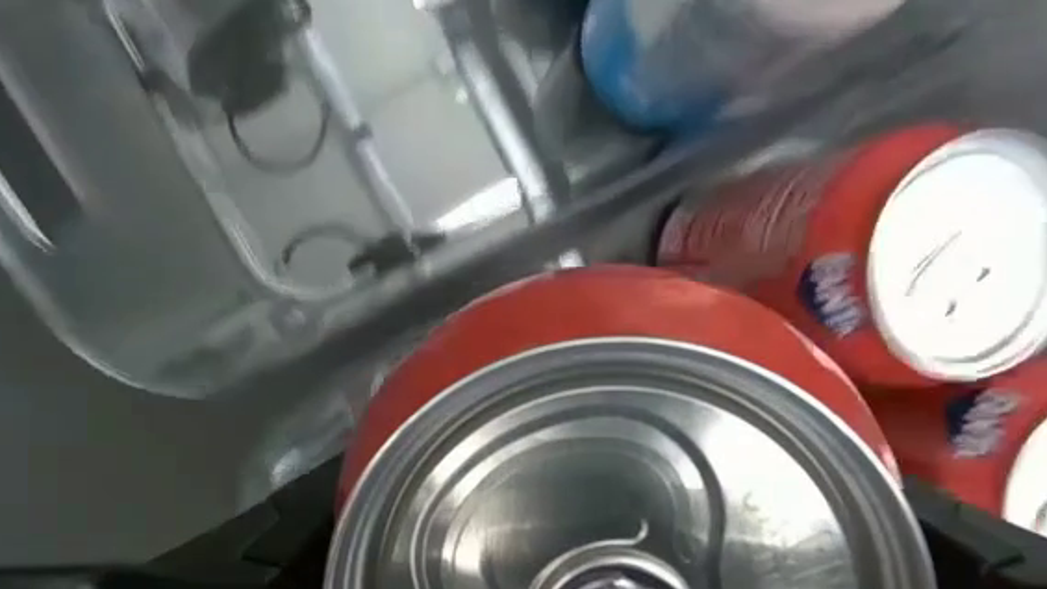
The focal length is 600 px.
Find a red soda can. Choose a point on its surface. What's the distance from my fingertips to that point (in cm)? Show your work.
Where the fingertips would meet: at (590, 440), depth ≈ 10.9 cm
Red soda can: at (908, 241), depth ≈ 13.9 cm
Ahead = object depth − fingertip depth = 13.9 − 10.9 = 3.0 cm
Right of the fingertips ≈ 7.7 cm
Down from the fingertips ≈ -4.1 cm
Total distance = √(ahead² + right² + down²) = √(3.0² + 7.7² + (-4.1)²) = 9.2 cm
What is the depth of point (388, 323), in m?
0.246
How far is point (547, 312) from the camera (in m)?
0.069
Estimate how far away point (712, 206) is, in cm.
21.1
